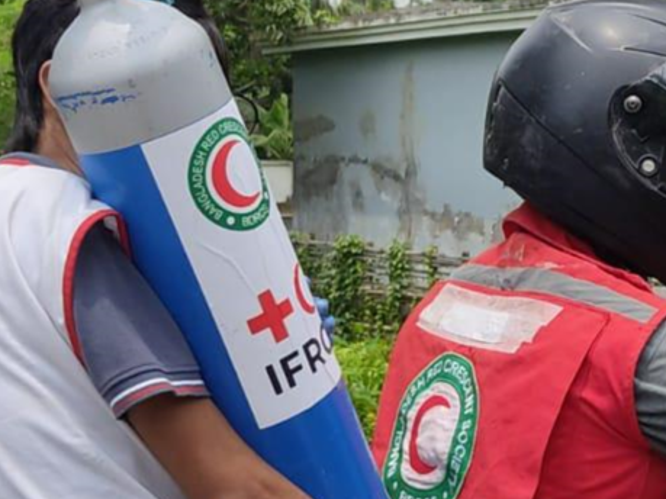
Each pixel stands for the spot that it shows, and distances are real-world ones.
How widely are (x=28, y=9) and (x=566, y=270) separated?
0.82 meters

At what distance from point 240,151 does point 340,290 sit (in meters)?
16.3

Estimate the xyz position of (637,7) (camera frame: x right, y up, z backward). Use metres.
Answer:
(0.46, 0.37, -2.49)

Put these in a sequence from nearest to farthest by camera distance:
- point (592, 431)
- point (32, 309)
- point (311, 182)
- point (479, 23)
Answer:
point (32, 309) < point (592, 431) < point (479, 23) < point (311, 182)

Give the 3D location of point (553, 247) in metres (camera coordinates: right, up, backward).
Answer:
(0.32, 0.00, -2.42)

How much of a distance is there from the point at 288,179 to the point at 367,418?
19.0 m

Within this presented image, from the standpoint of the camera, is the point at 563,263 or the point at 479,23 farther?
the point at 479,23

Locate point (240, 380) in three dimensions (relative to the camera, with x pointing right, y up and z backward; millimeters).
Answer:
(-94, -134, -1727)

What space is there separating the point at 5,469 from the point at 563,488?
78cm

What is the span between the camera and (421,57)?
17.6 metres

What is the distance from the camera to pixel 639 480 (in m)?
2.17

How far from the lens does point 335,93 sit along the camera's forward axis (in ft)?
63.7

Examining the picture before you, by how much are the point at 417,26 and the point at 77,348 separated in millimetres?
15641

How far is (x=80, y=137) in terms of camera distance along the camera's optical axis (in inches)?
69.1

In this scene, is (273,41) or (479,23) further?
(273,41)

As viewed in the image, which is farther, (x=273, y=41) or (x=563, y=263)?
(x=273, y=41)

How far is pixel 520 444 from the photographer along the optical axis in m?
2.20

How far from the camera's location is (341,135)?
19187mm

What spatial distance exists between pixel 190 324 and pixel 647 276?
953 mm

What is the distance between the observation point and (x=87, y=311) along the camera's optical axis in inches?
67.2

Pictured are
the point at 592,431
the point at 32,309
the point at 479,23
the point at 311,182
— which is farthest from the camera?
the point at 311,182

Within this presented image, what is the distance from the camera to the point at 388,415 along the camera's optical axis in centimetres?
254

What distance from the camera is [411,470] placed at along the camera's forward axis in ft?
7.85
